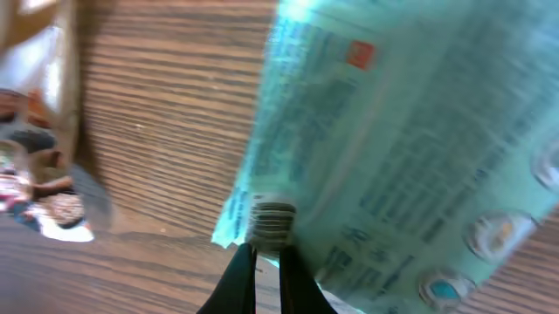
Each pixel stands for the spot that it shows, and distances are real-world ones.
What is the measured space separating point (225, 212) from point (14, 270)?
20.9 centimetres

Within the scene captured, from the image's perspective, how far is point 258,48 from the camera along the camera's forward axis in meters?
0.095

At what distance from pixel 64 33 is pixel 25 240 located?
0.163 metres

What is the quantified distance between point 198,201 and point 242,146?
1.40 inches

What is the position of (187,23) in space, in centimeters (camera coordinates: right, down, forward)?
(-3.3, -4.8, 10.2)

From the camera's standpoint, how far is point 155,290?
0.504 ft

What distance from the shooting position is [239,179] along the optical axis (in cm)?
11.3

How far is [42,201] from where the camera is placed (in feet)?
0.397

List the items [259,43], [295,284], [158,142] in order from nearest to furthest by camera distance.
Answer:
[295,284] < [259,43] < [158,142]

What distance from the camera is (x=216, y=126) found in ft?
0.360

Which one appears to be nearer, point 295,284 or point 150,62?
point 295,284

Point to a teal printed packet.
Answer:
[402,149]

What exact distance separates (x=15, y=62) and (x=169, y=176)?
67 mm

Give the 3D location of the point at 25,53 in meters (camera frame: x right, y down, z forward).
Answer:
(-0.090, -0.036, 0.100)

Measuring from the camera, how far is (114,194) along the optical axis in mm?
144

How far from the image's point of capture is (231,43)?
9.8 centimetres

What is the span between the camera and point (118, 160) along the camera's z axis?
13.6 cm

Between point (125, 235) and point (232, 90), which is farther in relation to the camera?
point (125, 235)
